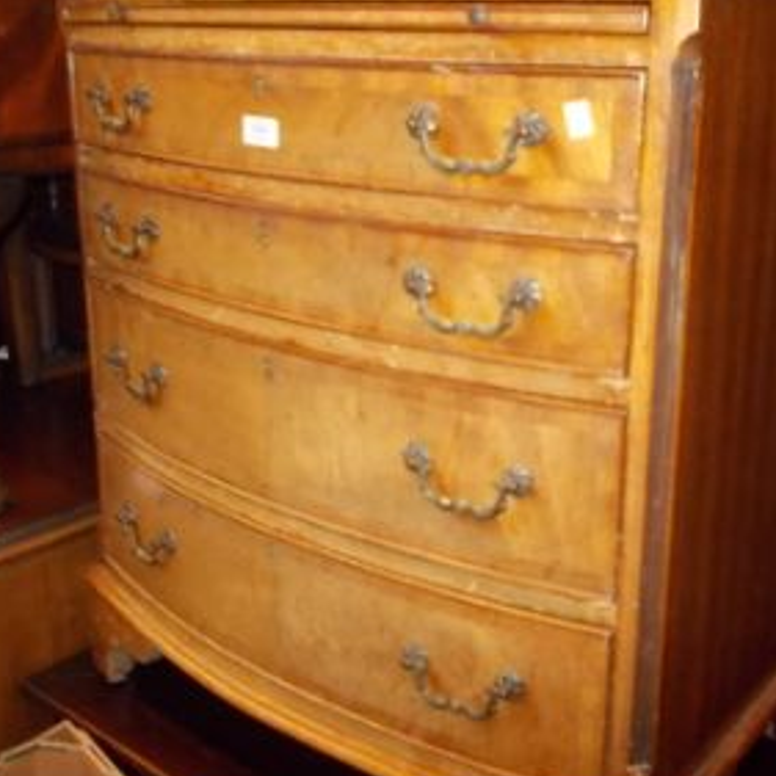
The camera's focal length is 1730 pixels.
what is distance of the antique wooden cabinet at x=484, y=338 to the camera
150.3 centimetres
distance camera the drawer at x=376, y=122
151.6 centimetres
